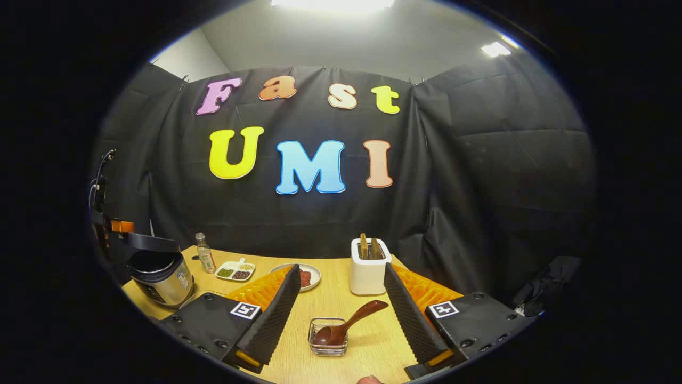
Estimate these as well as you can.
What's the camera's distance to the point at x=420, y=206, in millimetres? -> around 1015 mm
what depth is the point at x=414, y=96 at
Report lengths in millimetres. -> around 1130 mm
I'd like to know which is nearer the camera: the point at x=262, y=185 or the point at x=399, y=159. -> the point at x=262, y=185
distance from camera to the point at x=397, y=200, in millimetres? -> around 1045 mm
Given the point at x=399, y=151 and the point at x=259, y=235, return the one farther from the camera. -> the point at x=399, y=151
I'm wondering how far the point at x=259, y=235 is from the point at x=420, y=206. Report lengths in millimetres. -> around 979 mm
